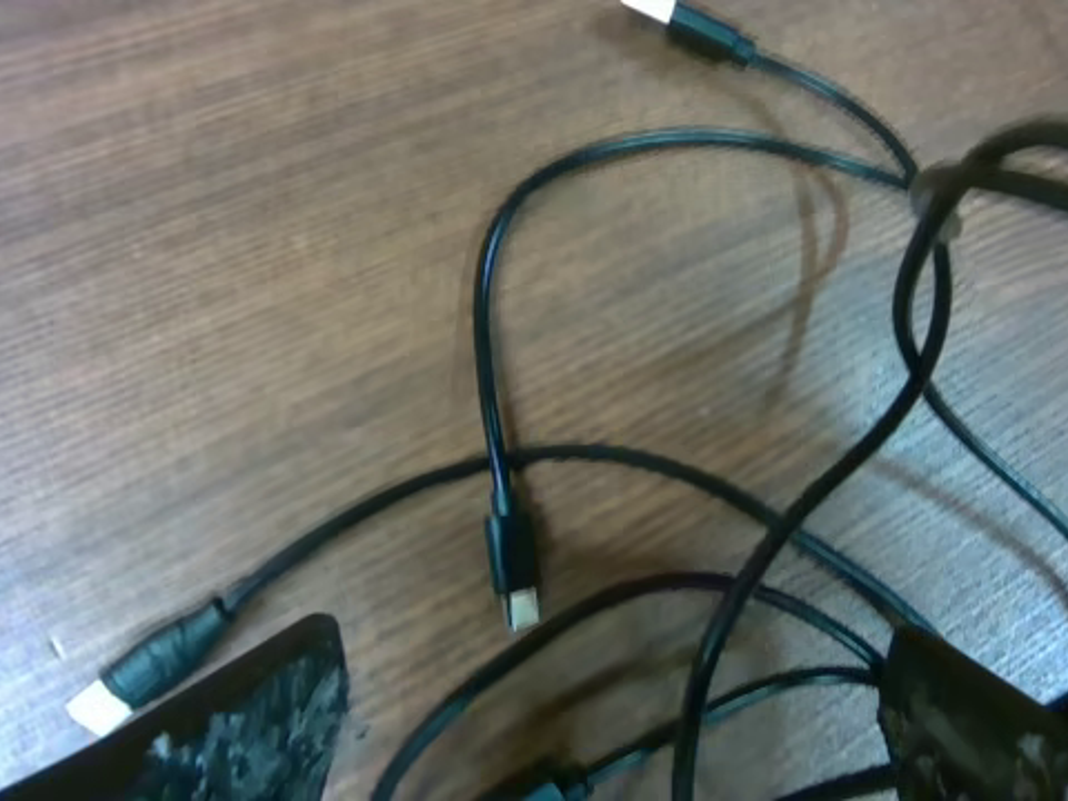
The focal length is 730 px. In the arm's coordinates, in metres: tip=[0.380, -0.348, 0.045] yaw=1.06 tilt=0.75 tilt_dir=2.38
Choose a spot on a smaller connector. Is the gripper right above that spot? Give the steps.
Smaller connector: at (506, 526)
Where the gripper would land: (556, 636)
Gap right in the picture ≈ -0.012 m
Gap up in the picture ≈ 0.021 m
Picture right, in the arm's axes = (cos(yaw), sin(yaw)) = (cos(1.06), sin(1.06)) = (0.489, 0.872)
Picture up, in the arm's axes = (-sin(yaw), cos(yaw)) = (-0.872, 0.489)
Move = gap right × picture right + gap up × picture up = -0.012 × (0.489, 0.872) + 0.021 × (-0.872, 0.489) = (-0.024, 0.000) m
New position = tip + move = (0.380, -0.348) + (-0.024, 0.000) = (0.356, -0.348) m
Distance to move = √((-0.024)² + 0.000²) = 0.024 m
Lined up (within 0.02 m)? 0.024 ≥ 0.02, so no
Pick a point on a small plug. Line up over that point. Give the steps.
Small plug: at (165, 657)
Where the gripper would land: (556, 636)
Gap right in the picture ≈ -0.070 m
Gap up in the picture ≈ -0.004 m
Picture right, in the arm's axes = (cos(yaw), sin(yaw)) = (cos(1.06), sin(1.06)) = (0.489, 0.872)
Picture up, in the arm's axes = (-sin(yaw), cos(yaw)) = (-0.872, 0.489)
Move = gap right × picture right + gap up × picture up = -0.070 × (0.489, 0.872) + (-0.004) × (-0.872, 0.489) = (-0.031, -0.063) m
New position = tip + move = (0.380, -0.348) + (-0.031, -0.063) = (0.349, -0.411) m
Distance to move = √((-0.031)² + (-0.063)²) = 0.070 m
Lined up before moving (within 0.02 m)? 0.070 ≥ 0.02, so no
